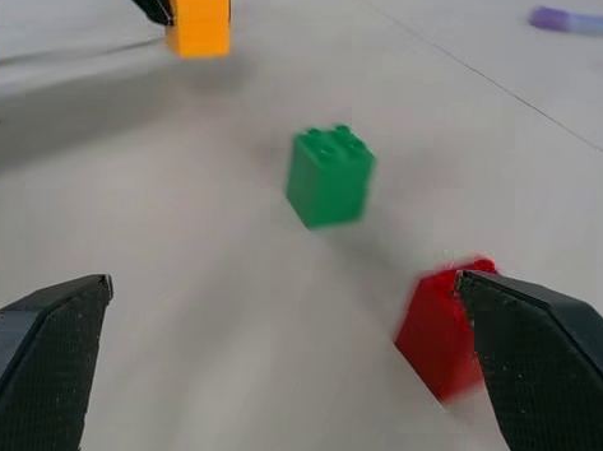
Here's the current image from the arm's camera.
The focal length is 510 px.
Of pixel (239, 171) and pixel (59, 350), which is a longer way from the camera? pixel (239, 171)
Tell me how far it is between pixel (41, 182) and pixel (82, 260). 2.7 inches
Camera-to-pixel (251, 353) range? 7.5 inches
